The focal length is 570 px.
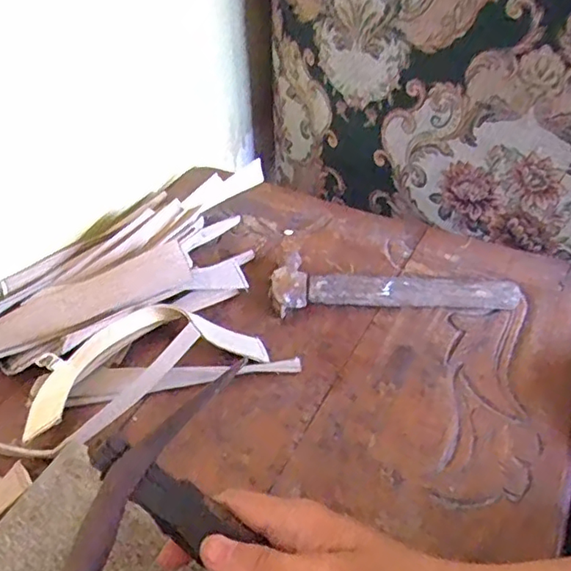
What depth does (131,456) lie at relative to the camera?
26.2 centimetres

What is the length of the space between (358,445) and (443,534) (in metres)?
0.078

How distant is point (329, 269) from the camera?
21.14 inches

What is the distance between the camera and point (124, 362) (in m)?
0.445

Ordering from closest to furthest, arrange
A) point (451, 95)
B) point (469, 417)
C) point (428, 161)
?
point (469, 417) → point (451, 95) → point (428, 161)

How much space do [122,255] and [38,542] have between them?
0.867 feet

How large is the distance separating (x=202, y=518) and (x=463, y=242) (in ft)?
1.309

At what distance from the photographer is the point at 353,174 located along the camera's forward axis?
0.658 metres

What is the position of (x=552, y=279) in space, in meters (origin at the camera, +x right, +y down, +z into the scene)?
(0.244, -0.005, 0.521)

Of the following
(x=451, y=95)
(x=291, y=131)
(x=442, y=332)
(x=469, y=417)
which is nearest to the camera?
(x=469, y=417)

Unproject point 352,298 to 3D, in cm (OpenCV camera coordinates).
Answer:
(5.7, 1.1, 48.7)

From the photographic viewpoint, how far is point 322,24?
578 mm

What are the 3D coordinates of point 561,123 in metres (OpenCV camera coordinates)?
(0.238, -0.139, 0.490)

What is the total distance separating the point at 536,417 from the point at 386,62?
34.7 cm

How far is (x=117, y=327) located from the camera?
445 mm

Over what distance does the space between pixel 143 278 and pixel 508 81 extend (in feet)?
1.169

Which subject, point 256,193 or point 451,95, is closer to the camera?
point 451,95

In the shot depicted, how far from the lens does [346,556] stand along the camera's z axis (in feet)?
0.795

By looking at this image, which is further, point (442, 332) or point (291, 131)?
point (291, 131)

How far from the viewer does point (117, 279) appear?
47.2 cm

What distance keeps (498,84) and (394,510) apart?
0.368 metres

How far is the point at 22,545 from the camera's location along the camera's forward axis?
1.069 feet
